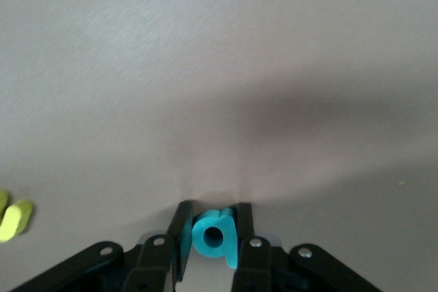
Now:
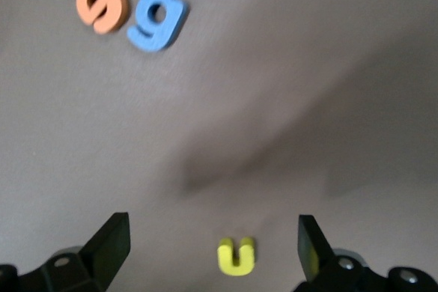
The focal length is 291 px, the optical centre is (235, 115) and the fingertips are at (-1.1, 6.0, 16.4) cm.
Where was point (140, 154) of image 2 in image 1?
out of view
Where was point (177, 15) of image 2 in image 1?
out of view
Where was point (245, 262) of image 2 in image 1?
[7, 226]
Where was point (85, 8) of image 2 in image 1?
out of view
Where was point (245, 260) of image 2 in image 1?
[7, 224]
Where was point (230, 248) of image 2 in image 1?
[1, 203]
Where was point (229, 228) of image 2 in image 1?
[12, 182]
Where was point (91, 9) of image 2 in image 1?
out of view
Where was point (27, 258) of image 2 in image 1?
out of view
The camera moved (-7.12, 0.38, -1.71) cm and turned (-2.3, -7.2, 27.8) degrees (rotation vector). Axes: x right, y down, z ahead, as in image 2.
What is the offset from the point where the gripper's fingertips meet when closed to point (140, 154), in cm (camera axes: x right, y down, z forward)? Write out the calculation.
In image 1: out of view, so can't triangulate
Depth by eye ≈ 18.6 cm
Right of the camera = (x - centre x) · depth / focal length = (140 - 235) · 18.6 / 291 = -6.1 cm
Down from the camera = (y - centre y) · depth / focal length = (154 - 115) · 18.6 / 291 = 2.5 cm
Offset = (right, down, depth) - fingertips = (-6.1, 2.5, 18.6) - (-1.1, 6.0, 16.4) = (-5.0, -3.5, 2.2) cm
Between the fingers? no
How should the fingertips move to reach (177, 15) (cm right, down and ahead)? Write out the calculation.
In image 1: out of view, so can't triangulate
Depth by eye ≈ 15.6 cm
Right of the camera = (x - centre x) · depth / focal length = (177 - 235) · 15.6 / 291 = -3.1 cm
Down from the camera = (y - centre y) · depth / focal length = (15 - 115) · 15.6 / 291 = -5.4 cm
Offset = (right, down, depth) - fingertips = (-3.1, -5.4, 15.6) - (-1.1, 6.0, 16.4) = (-2.0, -11.4, -0.8) cm
Between the fingers? no
